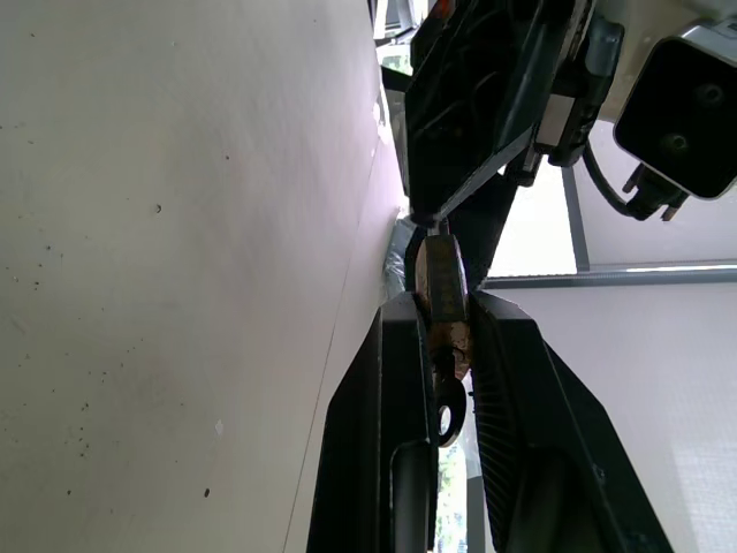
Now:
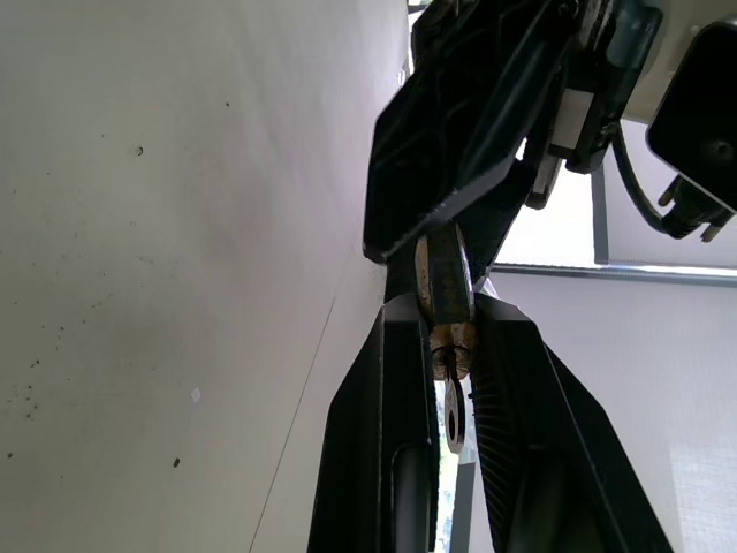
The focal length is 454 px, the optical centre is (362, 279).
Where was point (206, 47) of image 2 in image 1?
[206, 109]
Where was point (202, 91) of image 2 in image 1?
[205, 148]
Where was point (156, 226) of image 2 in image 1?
[174, 274]
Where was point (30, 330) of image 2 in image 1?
[79, 377]
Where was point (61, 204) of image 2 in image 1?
[98, 263]
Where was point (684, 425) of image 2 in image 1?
[681, 420]
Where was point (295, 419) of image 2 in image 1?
[307, 445]
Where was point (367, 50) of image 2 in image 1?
[345, 89]
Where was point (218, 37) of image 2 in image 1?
[215, 98]
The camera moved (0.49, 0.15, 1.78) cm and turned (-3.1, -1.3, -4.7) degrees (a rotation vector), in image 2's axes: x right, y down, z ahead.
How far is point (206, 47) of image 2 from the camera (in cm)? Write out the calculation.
Same point in image 1: (206, 109)
Lens distortion: small
Without the rotation = (206, 109) rotated by (3.1, 1.3, 4.7) degrees = (230, 70)
Shift in x = 230 - 206 = 24 px
Pixels from centre = 230 - 362 = -132 px
Depth = (focal length * move right - pixels from centre * move ahead) / shift = (454 * 0.49 - (-132) * 1.78) / 24 = (222.46 - (-234.96)) / 24 = 457.42 / 24 = 19.1 cm
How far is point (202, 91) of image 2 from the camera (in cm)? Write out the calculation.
Same point in image 1: (205, 148)
Lens distortion: small
Without the rotation = (205, 148) rotated by (3.1, 1.3, 4.7) degrees = (226, 110)
Shift in x = 226 - 202 = 24 px
Pixels from centre = 226 - 362 = -136 px
Depth = (focal length * move right - pixels from centre * move ahead) / shift = (454 * 0.49 - (-136) * 1.78) / 24 = (222.46 - (-242.08)) / 24 = 464.54 / 24 = 19.4 cm
